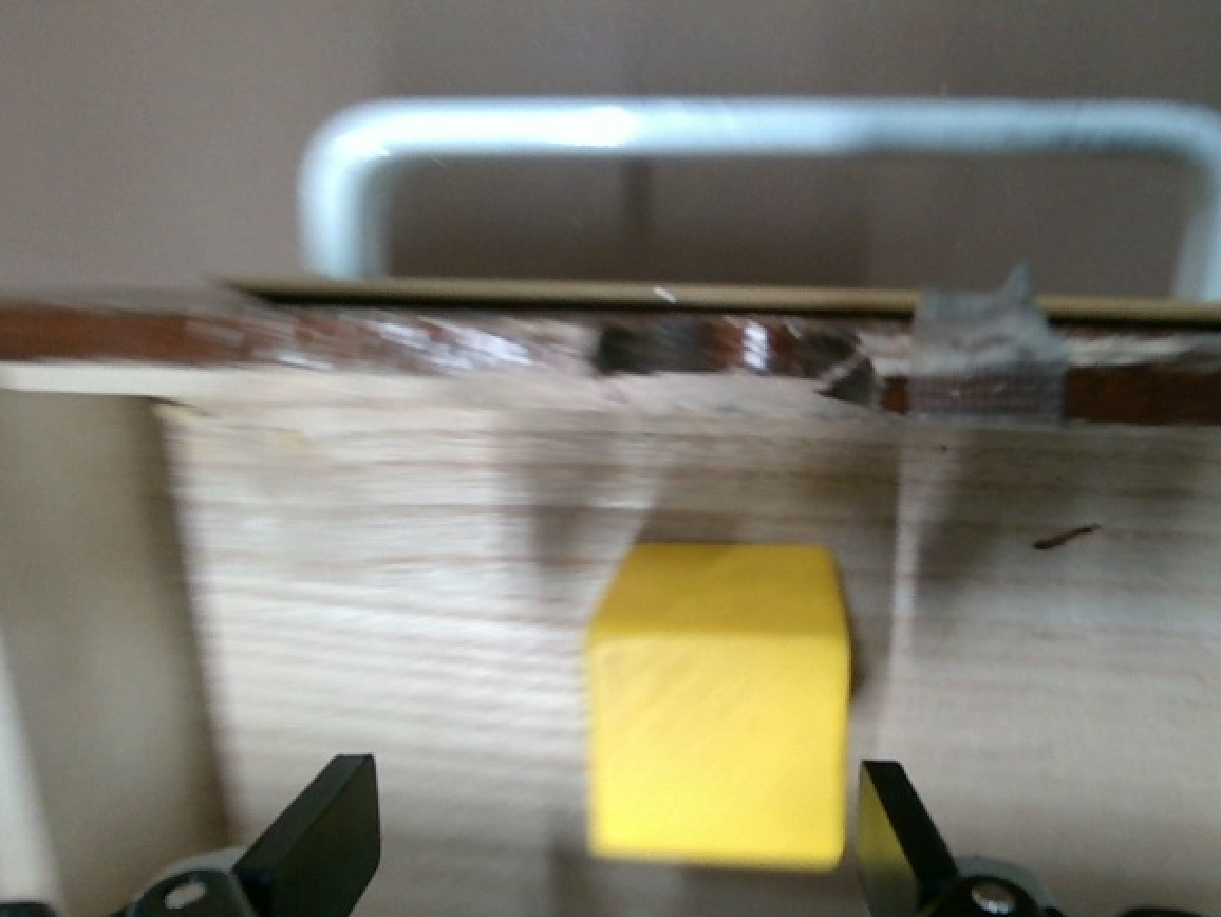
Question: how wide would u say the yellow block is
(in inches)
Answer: roughly 1.9 inches

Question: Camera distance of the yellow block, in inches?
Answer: roughly 5.9 inches

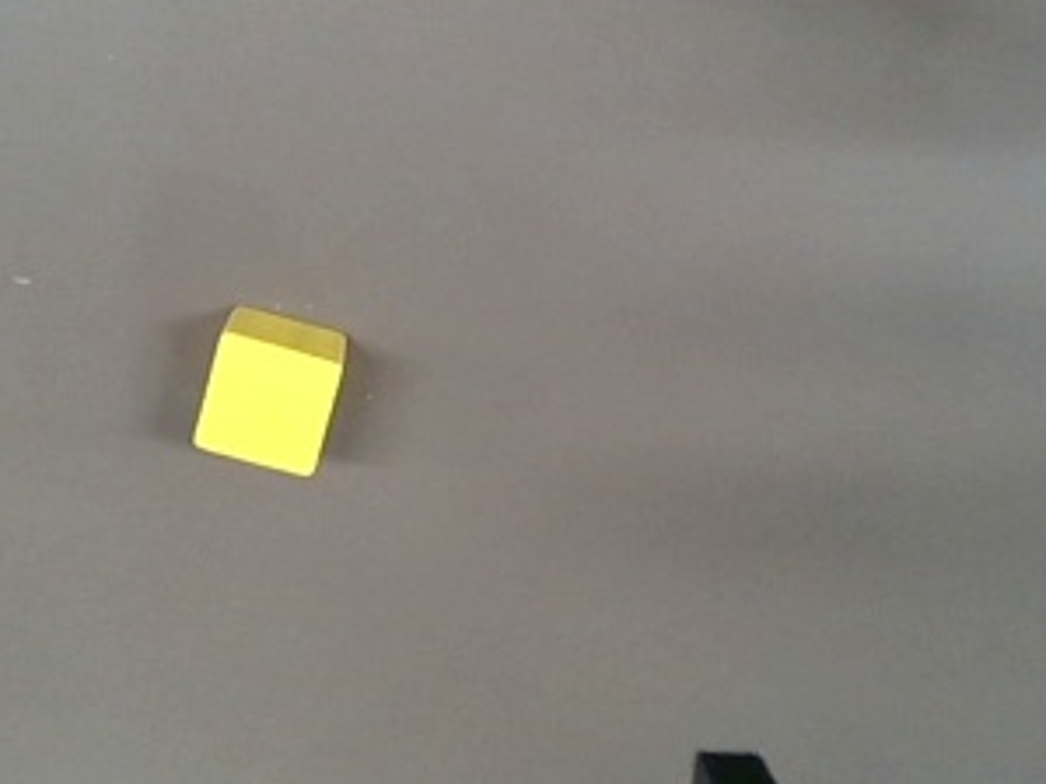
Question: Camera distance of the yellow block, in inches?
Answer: roughly 20.9 inches

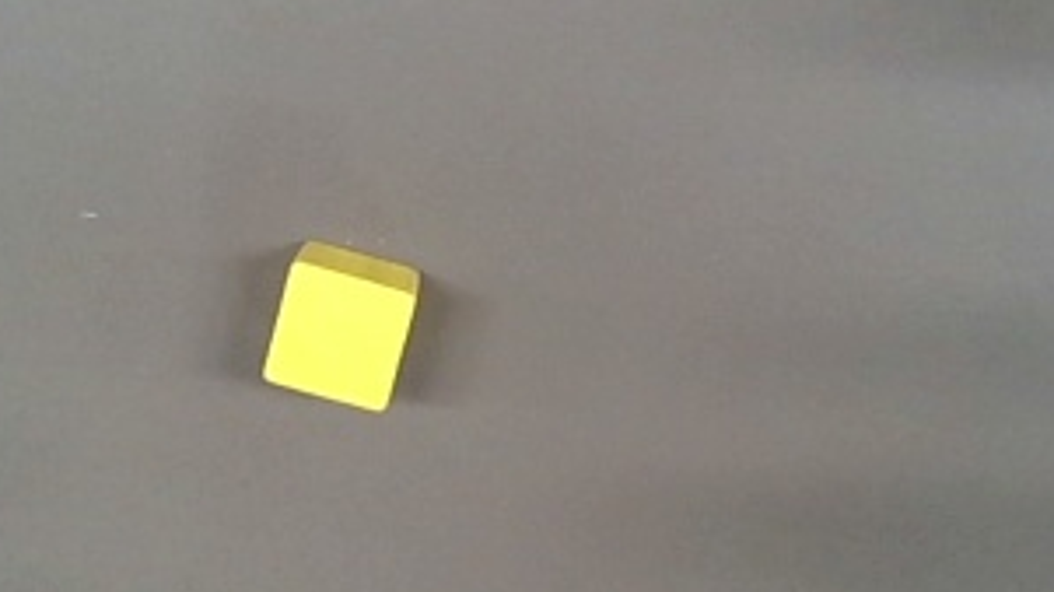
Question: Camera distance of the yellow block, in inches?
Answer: roughly 20.4 inches

